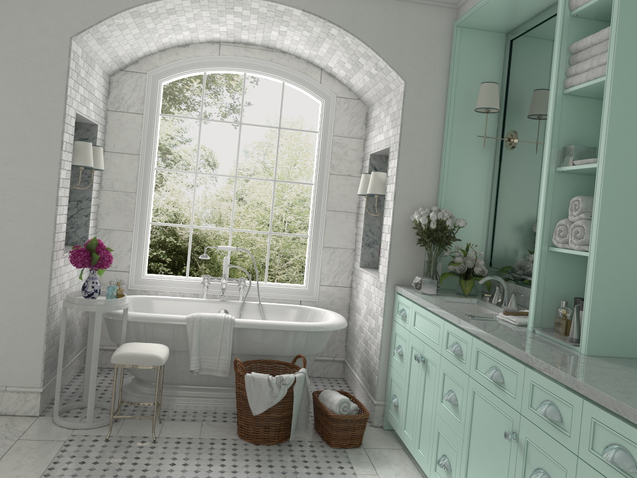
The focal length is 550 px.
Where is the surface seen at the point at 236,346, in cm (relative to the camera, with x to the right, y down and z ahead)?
(-65, 104, 438)

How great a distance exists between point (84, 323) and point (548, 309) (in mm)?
4013

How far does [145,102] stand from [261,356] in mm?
2616

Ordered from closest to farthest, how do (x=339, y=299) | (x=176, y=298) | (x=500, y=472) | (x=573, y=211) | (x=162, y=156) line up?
1. (x=500, y=472)
2. (x=573, y=211)
3. (x=176, y=298)
4. (x=339, y=299)
5. (x=162, y=156)

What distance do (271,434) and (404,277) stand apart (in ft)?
5.04

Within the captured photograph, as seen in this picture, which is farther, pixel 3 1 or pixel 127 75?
pixel 127 75

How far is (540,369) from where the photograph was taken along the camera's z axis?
7.46 ft

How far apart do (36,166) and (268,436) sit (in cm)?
253

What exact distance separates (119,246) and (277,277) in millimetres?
5531

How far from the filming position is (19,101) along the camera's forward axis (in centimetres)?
393

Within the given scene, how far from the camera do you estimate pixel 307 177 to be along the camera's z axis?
34.8 ft

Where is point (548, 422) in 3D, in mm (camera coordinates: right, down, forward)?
(919, 825, 2198)

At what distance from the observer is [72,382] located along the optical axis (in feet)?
15.6

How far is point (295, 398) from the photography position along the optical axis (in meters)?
3.86

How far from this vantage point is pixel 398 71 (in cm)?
434

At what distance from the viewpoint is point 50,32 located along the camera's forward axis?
3945 millimetres

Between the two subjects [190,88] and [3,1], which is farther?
[190,88]

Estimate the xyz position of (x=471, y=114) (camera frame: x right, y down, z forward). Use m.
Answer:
(1.22, -0.80, 4.37)

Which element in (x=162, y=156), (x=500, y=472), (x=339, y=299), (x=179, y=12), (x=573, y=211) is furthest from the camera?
(x=162, y=156)

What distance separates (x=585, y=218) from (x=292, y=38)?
3.17m

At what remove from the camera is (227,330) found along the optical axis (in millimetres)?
4249

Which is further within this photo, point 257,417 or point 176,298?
point 176,298

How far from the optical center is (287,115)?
10514mm
